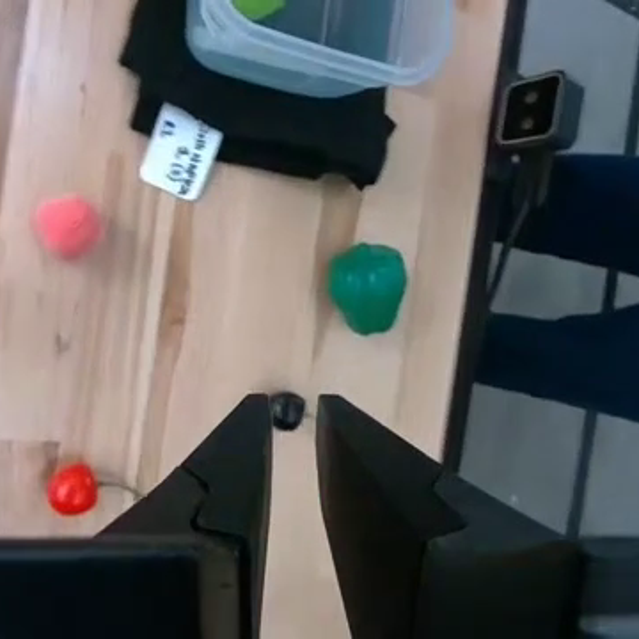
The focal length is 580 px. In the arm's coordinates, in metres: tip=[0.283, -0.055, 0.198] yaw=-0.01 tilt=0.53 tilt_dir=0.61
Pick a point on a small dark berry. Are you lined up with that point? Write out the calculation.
Small dark berry: pixel (288, 412)
Spot straight below the gripper: (93, 342)
Error right in the image ~ 0.112 m
Error up in the image ~ -0.046 m
Image right, in the arm's axes = (cos(yaw), sin(yaw)) = (cos(-0.01), sin(-0.01)) = (1.000, -0.010)
Image up, in the arm's axes = (-sin(yaw), cos(yaw)) = (0.010, 1.000)
Move = error right * image right + error up * image up = 0.112 * (1.000, -0.010) + (-0.046) * (0.010, 1.000) = (0.112, -0.047) m
Goal = tip + move = (0.283, -0.055) + (0.112, -0.047) = (0.395, -0.102) m
Distance to move = sqrt(0.112**2 + (-0.047)**2) = 0.121 m
Lined up (within 0.02 m)? 0.121 >= 0.02, so no
